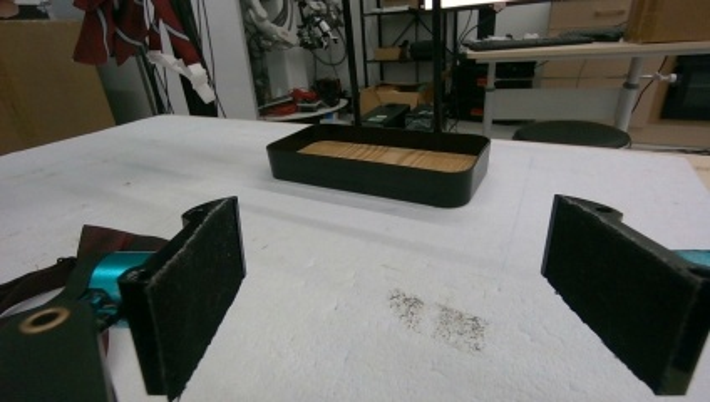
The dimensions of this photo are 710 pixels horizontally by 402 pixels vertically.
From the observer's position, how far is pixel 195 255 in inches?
2.89

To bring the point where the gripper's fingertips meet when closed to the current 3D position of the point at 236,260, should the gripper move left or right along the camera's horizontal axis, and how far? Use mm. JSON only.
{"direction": "left", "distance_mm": 40}

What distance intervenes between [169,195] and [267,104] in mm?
2608

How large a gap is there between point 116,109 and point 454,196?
2380 mm

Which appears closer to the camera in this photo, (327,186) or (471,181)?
(471,181)

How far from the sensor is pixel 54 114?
1.568 metres

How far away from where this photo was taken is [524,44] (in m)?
1.347

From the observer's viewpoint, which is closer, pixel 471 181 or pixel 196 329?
pixel 196 329

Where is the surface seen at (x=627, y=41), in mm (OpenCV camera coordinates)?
(948, -555, 1257)

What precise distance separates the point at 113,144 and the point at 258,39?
2472 mm

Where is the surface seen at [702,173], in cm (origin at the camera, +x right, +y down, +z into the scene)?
(28.5, -2.2, 29.7)

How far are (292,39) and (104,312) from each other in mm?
2795

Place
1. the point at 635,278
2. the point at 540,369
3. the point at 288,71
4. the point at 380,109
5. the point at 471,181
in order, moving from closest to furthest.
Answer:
the point at 635,278 → the point at 540,369 → the point at 471,181 → the point at 380,109 → the point at 288,71

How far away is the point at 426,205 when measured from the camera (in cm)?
28.4

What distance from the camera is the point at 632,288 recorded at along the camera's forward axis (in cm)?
6.7

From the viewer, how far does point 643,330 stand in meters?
0.065

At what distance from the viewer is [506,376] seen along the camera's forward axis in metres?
0.147

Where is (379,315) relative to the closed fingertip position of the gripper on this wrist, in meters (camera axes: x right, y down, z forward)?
(0.003, 0.051, 0.070)

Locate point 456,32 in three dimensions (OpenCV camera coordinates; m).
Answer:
(0.797, -1.318, 2.848)

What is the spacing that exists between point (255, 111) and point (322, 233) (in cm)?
238.4

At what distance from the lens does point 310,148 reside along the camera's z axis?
401 mm

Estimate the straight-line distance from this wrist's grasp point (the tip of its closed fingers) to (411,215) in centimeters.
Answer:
16.3

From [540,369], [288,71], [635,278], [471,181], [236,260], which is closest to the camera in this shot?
[635,278]

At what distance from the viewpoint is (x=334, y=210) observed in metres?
0.289

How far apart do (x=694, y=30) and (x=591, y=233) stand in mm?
1524

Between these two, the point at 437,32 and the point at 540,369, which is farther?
the point at 437,32

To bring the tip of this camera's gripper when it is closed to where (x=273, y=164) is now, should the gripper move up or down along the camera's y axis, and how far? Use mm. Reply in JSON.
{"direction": "up", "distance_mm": 40}
